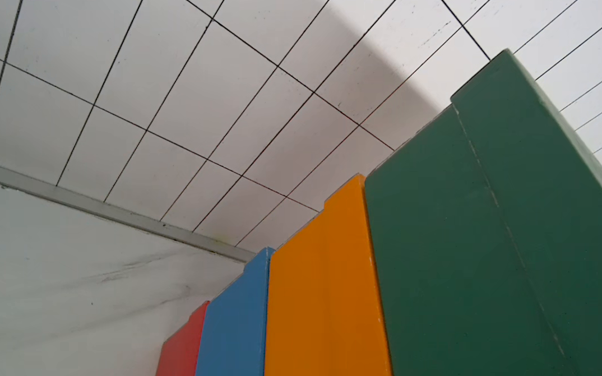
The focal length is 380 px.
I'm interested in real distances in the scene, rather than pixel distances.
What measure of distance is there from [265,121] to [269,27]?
11.3 cm

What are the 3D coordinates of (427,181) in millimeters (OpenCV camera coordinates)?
(74, -3, 215)

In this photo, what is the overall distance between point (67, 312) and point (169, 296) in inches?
4.82

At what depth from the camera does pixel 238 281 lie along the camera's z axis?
368mm

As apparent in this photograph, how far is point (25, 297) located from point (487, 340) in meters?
0.466

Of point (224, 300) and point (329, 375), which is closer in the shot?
point (329, 375)

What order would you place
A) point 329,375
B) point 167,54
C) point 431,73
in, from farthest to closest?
point 431,73 > point 167,54 > point 329,375

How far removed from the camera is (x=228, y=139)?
1.652 feet

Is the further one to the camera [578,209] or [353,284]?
[353,284]

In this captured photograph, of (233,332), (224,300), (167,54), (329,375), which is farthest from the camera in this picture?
(167,54)

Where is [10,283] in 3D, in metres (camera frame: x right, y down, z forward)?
(-0.311, 0.098, 0.418)

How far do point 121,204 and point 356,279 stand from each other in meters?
0.448

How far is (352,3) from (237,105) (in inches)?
6.67

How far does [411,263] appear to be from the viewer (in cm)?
19.9

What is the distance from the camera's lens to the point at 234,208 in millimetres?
598

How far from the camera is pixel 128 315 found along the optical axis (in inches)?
18.73

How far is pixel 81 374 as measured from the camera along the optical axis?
1.339ft

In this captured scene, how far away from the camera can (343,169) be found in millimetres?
562

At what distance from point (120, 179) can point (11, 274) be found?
0.533 feet

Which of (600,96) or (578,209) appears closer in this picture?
(578,209)

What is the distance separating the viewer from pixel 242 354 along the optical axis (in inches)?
11.71

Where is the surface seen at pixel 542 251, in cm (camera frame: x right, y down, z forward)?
(9.8, 2.5, 14.5)

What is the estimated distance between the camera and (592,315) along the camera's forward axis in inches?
4.79
